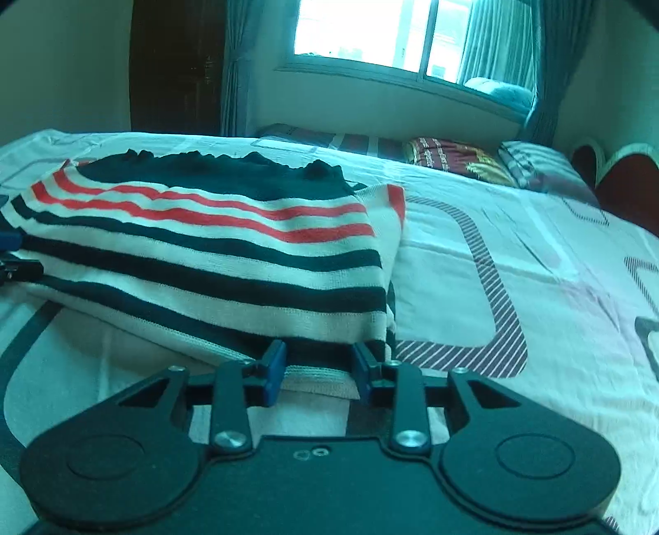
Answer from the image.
[request] Point (344, 92) or the bedsheet at (514, 267): which one is farther away from the camera?
1) the bedsheet at (514, 267)
2) point (344, 92)
[reply] 2
[request] What's the distance from my viewpoint to point (366, 20)?
1) 61.9 cm
2) 92.6 cm
3) 138.5 cm
[reply] 3
[request] Which sits further from the lens, point (501, 392) or point (202, 496)?
1) point (501, 392)
2) point (202, 496)
[reply] 1
[request] Relative to the camera, is point (178, 379) farther off than point (117, 110)?
1) Yes
2) No
[reply] 2
[request] Distance of point (355, 408) from the lens?
1) 3.3 cm
2) 14.5 cm
3) 6.9 cm
[reply] 2
[request] Estimate the distance that separates the bedsheet at (514, 267) and point (202, 496).
1) 80.6 cm
2) 31.9 cm
3) 128.2 cm
4) 50.7 cm
[reply] 2
